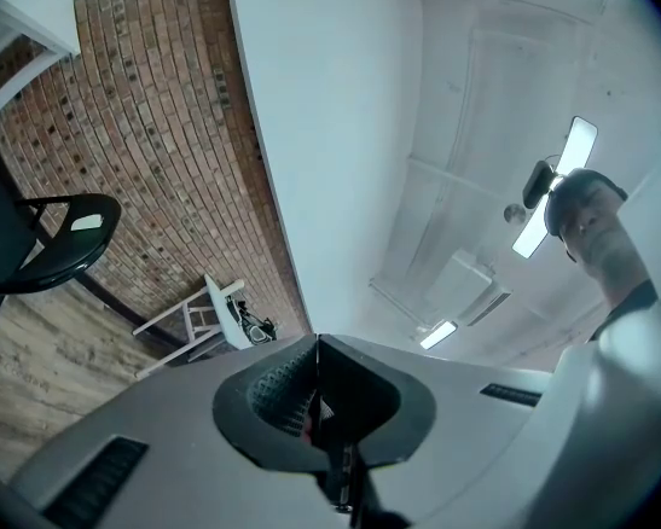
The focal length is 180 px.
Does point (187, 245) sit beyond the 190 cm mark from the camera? no
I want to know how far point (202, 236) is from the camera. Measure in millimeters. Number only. 988
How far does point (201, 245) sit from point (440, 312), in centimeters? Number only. 279
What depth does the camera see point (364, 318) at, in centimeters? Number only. 416
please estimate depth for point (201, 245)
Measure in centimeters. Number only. 102
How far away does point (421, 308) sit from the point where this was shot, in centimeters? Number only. 302
